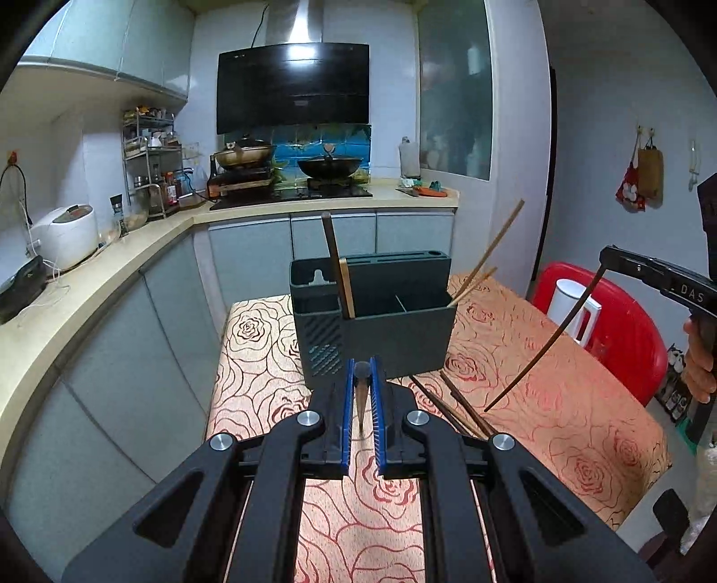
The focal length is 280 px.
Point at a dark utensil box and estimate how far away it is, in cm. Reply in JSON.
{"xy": [404, 318], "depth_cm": 33.6}
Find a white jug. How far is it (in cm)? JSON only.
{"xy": [568, 290], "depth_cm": 68.8}
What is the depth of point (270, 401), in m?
0.348
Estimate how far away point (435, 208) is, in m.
1.190
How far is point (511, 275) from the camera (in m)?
1.101
